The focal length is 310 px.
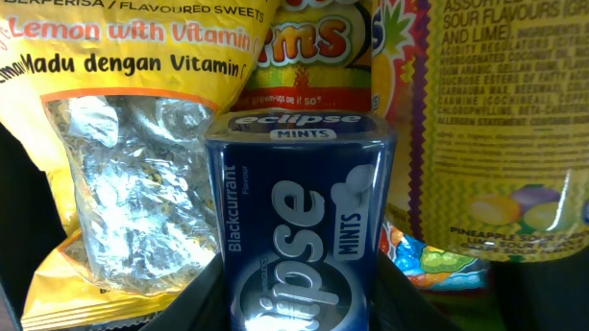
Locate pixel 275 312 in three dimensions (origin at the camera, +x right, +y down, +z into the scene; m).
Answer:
(-0.005, 0.035, 0.074)

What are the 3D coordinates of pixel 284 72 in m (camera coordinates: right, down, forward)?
(-0.003, -0.032, 0.107)

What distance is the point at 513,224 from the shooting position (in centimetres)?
6.1

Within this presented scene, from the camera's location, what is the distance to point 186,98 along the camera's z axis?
84 millimetres

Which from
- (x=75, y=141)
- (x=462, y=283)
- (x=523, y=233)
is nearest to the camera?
(x=523, y=233)

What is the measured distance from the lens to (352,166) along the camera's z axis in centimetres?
6.0

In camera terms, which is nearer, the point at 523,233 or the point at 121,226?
the point at 523,233

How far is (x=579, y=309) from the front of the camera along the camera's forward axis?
0.097 m

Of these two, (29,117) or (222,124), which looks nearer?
(222,124)

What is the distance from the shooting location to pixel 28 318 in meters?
0.113

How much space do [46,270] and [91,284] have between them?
1.7 centimetres

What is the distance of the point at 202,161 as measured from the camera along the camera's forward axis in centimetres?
9.7

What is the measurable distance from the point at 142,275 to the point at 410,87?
10.1cm

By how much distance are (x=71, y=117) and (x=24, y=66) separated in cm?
1.6

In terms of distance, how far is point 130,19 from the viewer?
0.261 ft

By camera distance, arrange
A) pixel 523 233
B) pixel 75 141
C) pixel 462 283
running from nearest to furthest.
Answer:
pixel 523 233
pixel 75 141
pixel 462 283

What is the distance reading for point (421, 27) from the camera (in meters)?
0.062

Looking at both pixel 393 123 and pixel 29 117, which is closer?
pixel 393 123

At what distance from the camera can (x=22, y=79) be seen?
83 millimetres

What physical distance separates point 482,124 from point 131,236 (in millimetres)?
103

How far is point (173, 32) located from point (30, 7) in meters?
0.035

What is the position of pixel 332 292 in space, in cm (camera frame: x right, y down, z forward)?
(0.9, 2.9, 7.1)

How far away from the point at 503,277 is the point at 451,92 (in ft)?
0.295
